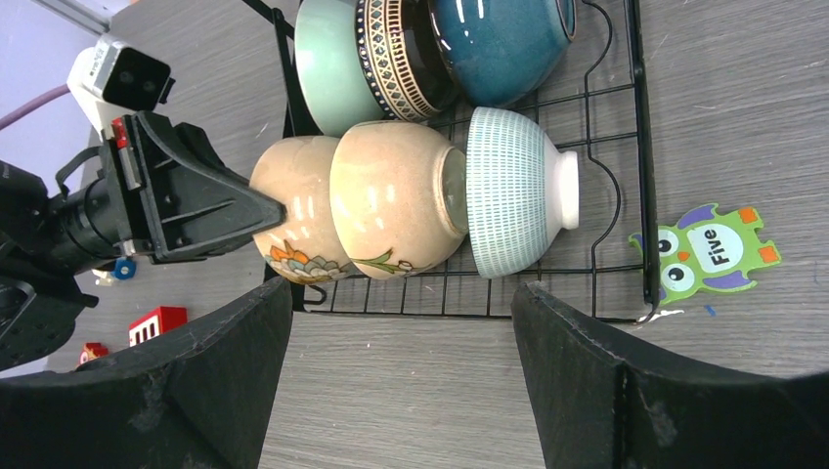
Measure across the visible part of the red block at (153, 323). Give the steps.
Physical size ~ 7.0 cm
Endpoints: (129, 334), (186, 309)
Size in the image = sqrt((186 - 129)**2 + (334 - 309)**2) = 62 px
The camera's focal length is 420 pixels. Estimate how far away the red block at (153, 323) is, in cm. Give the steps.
Depth = focal length * physical size / size in the image = 420 * 7.0 / 62 = 47.4 cm
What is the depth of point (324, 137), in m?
0.301
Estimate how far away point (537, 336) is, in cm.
12.1
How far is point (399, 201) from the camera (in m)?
0.254
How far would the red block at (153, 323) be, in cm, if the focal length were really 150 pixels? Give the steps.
Depth = focal length * physical size / size in the image = 150 * 7.0 / 62 = 16.9 cm
